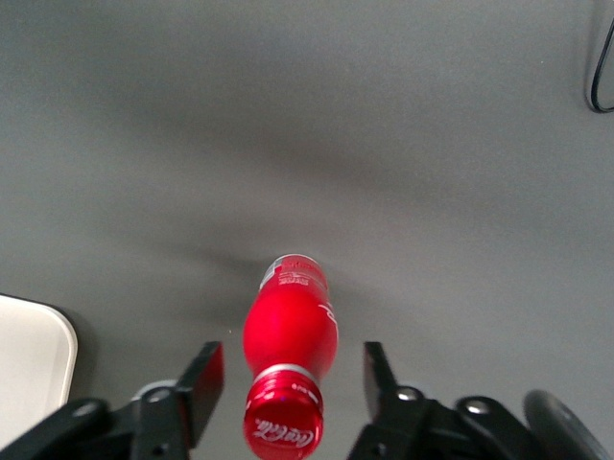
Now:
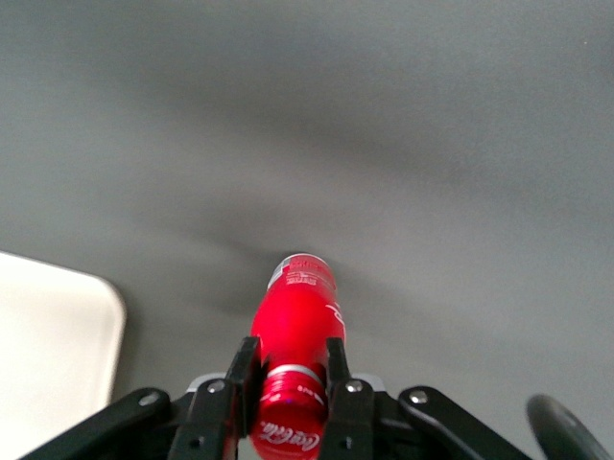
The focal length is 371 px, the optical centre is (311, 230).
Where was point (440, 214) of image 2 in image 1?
[408, 231]
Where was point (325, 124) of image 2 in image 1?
[289, 141]
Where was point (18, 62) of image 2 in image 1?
out of view
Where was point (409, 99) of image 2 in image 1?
[373, 115]
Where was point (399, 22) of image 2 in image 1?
[361, 39]
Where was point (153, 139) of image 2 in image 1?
[109, 157]
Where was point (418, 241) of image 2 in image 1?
[387, 259]
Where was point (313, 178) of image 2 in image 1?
[278, 196]
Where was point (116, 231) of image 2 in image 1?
[69, 255]
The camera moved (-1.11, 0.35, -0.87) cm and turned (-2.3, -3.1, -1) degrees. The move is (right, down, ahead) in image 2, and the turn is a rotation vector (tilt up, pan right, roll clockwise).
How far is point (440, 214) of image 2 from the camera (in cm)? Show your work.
Same point in image 1: (408, 231)
Lens distortion: small
With the camera's turn undone = (408, 231) rotated by (2.3, 3.1, 1) degrees = (430, 218)
Shift in x = 430 - 440 = -10 px
Pixels from centre = 430 - 311 = 119 px
Depth = (focal length × move right - pixels from centre × move ahead) / shift = (371 × (-1.11) - 119 × (-0.87)) / (-10) = (-411.81 - (-103.53)) / (-10) = -308.28 / (-10) = 30.8 cm
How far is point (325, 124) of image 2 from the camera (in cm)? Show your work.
Same point in image 1: (289, 141)
Lens distortion: small
With the camera's turn undone = (289, 141) rotated by (2.3, 3.1, 1) degrees = (311, 125)
Shift in x = 311 - 325 = -14 px
Pixels from centre = 311 - 311 = 0 px
Depth = (focal length × move right - pixels from centre × move ahead) / shift = (371 × (-1.11) - 0 × (-0.87)) / (-14) = (-411.81 - 0) / (-14) = -411.81 / (-14) = 29.4 cm
